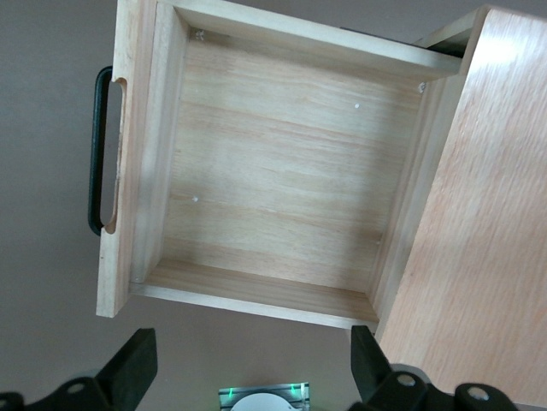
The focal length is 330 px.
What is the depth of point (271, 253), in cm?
41.2
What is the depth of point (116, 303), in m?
0.32
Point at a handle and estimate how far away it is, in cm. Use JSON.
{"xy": [105, 74], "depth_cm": 30.0}
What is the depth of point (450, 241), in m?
0.28
